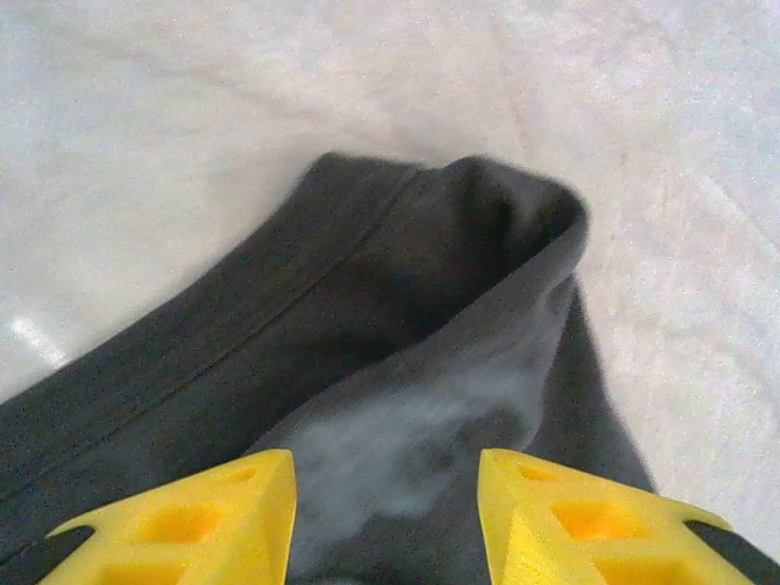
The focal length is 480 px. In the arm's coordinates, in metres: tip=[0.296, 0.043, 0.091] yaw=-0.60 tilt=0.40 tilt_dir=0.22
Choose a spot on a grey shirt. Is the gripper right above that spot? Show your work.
Grey shirt: at (402, 305)
Where the gripper would land: (341, 393)
Gap right in the image ≈ 0.023 m
Gap up in the image ≈ 0.022 m
Image right, in the arm's axes = (cos(yaw), sin(yaw)) = (cos(-0.60), sin(-0.60)) = (0.825, -0.565)
Image up, in the arm's axes = (-sin(yaw), cos(yaw)) = (0.565, 0.825)
Move = gap right · image right + gap up · image up = 0.023 · (0.825, -0.565) + 0.022 · (0.565, 0.825) = (0.031, 0.005) m
Goal = tip + move = (0.296, 0.043) + (0.031, 0.005) = (0.327, 0.048) m
Distance to move = √(0.031² + 0.005²) = 0.031 m
Lined up (within 0.02 m)? 0.031 ≥ 0.02, so no
